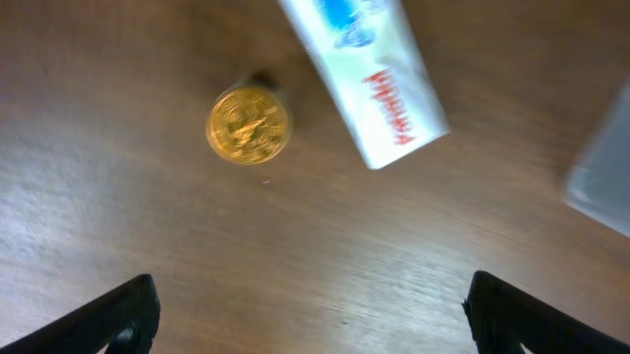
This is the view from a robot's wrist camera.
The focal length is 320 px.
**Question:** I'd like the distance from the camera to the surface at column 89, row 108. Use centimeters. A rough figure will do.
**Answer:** 19 cm

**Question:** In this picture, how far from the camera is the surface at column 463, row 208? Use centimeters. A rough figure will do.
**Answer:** 24 cm

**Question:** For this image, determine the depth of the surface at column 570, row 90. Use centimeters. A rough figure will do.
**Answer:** 22 cm

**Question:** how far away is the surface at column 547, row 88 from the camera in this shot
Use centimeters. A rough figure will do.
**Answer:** 22 cm

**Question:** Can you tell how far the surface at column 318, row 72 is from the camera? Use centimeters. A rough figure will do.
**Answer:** 20 cm

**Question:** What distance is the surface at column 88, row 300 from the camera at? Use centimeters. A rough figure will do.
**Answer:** 24 cm

